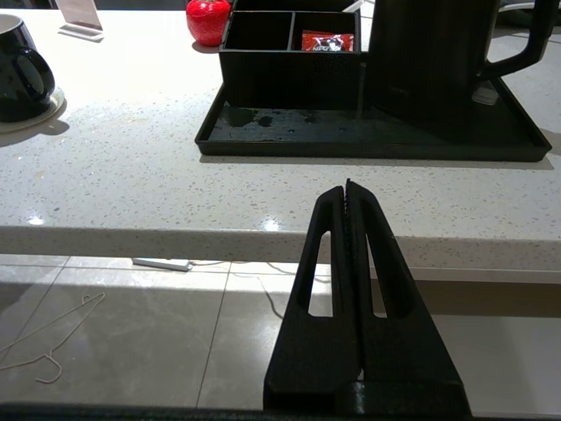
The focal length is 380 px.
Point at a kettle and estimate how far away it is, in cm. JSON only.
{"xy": [428, 68], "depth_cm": 38.3}
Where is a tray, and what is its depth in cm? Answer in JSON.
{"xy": [252, 132], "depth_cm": 39.1}
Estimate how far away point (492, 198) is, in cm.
32.2
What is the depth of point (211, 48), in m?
0.58
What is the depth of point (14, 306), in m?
1.16
